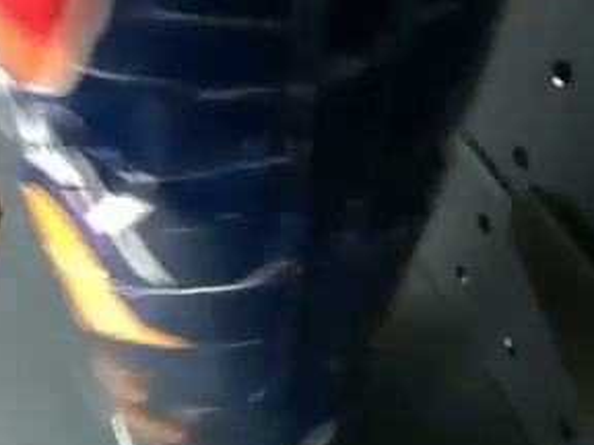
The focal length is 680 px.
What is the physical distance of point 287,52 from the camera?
6.8 centimetres

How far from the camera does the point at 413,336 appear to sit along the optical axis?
21.8cm

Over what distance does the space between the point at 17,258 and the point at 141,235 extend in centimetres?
16.6

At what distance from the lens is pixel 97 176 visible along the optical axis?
81 millimetres

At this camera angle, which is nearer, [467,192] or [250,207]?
[250,207]

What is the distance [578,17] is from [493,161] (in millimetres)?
46

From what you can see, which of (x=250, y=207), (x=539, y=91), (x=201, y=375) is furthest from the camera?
(x=539, y=91)

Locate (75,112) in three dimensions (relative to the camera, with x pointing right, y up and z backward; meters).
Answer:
(-0.025, 0.012, -0.073)

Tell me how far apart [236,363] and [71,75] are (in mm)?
61

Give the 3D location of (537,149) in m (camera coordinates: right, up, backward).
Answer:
(0.056, 0.017, -0.168)

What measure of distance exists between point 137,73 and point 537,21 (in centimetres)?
11.8

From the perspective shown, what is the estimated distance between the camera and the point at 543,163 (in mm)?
168

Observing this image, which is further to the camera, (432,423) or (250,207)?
(432,423)

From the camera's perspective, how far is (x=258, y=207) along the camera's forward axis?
0.085m

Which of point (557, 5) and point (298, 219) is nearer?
point (298, 219)

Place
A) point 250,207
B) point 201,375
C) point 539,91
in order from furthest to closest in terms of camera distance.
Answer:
point 539,91 → point 201,375 → point 250,207

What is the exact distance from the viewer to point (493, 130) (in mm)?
181

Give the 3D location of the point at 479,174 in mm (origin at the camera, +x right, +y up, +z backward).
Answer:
(49, 13, -191)

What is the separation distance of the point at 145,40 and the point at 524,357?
0.530 ft

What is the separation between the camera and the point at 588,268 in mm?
102

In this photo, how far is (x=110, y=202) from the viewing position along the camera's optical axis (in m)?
0.085

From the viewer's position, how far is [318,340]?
0.117m

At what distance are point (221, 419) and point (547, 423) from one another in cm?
10.4
